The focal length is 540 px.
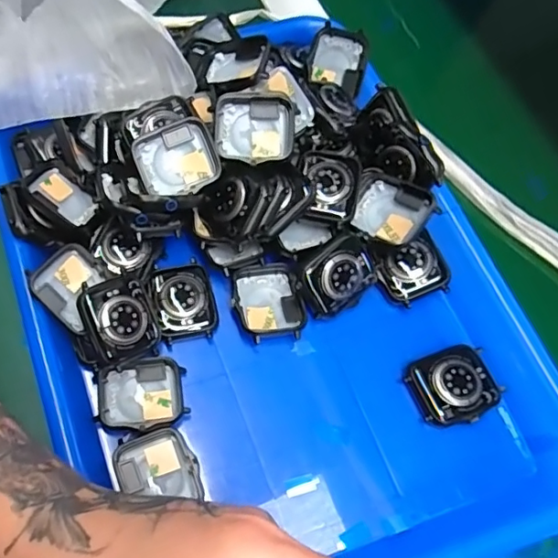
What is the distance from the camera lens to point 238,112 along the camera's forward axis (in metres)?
0.30

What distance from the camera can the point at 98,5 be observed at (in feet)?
1.09

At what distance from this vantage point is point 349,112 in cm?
33.5

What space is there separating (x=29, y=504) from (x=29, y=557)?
17 millimetres

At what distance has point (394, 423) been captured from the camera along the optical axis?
0.991 ft

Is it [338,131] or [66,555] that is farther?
[338,131]

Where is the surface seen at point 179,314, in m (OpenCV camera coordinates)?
(-0.056, 0.020, 0.290)

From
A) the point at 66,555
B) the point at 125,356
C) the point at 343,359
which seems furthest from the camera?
the point at 343,359

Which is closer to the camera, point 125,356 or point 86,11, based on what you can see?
point 125,356

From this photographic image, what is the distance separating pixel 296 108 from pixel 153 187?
90 millimetres

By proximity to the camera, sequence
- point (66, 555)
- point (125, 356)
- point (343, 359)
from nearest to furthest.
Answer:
point (66, 555)
point (125, 356)
point (343, 359)

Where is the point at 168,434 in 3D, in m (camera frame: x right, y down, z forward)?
(-0.057, 0.080, 0.267)

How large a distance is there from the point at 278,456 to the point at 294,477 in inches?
0.49

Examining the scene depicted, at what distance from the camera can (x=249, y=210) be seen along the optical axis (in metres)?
0.29

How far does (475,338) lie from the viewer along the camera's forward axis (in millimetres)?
320

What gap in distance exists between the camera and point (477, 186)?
0.38 m

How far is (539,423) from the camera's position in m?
0.30

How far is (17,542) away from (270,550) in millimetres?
84

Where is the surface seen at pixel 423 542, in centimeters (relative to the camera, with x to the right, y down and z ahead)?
(6.5, 12.4, 26.1)

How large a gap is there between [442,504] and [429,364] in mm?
71

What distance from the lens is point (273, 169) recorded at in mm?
299

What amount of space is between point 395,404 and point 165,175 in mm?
178
